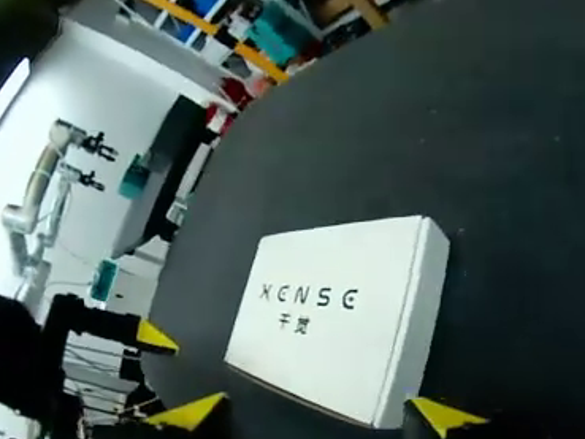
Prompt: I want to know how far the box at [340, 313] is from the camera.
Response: 23.4 centimeters

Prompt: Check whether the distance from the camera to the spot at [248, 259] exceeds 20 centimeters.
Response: Yes

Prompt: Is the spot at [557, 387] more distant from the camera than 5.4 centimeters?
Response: Yes

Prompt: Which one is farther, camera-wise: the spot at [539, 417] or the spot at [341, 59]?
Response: The spot at [341, 59]

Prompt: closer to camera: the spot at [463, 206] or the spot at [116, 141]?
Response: The spot at [463, 206]

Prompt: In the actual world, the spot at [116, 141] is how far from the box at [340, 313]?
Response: 337.0 centimeters

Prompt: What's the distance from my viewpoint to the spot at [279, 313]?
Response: 28.8 centimeters

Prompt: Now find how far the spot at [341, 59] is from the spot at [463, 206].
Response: 42.1 centimeters

